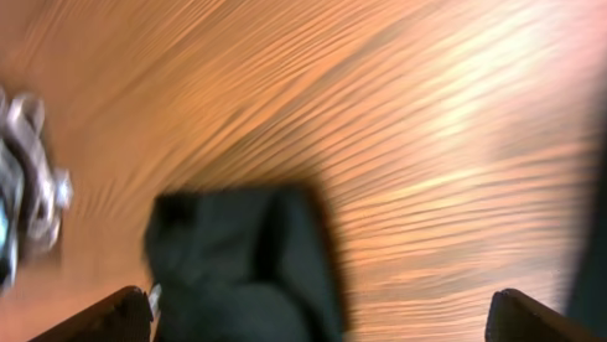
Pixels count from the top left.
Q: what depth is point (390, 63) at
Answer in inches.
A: 12 in from the camera.
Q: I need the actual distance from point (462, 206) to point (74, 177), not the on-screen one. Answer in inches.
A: Around 20 in.
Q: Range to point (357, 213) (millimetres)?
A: 340 mm, roughly.
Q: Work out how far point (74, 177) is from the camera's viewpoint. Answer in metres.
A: Maybe 0.57 m.
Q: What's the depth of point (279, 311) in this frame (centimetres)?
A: Roughly 37 cm.
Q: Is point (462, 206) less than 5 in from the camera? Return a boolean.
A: false
